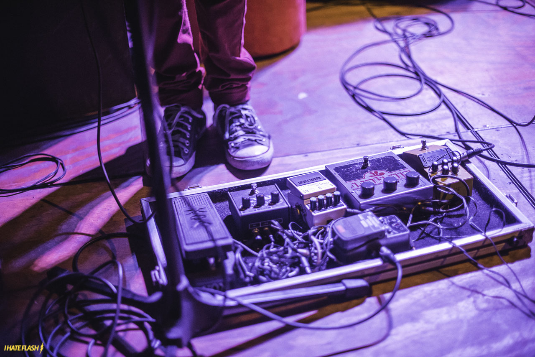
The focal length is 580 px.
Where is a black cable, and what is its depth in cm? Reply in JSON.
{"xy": [276, 317], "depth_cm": 84.7}
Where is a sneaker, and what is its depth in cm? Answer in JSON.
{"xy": [182, 136], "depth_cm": 121.9}
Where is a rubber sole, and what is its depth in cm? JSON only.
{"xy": [251, 160], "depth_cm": 119.3}
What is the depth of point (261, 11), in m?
1.63
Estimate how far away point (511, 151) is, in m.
1.22
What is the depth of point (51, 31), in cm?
131.3
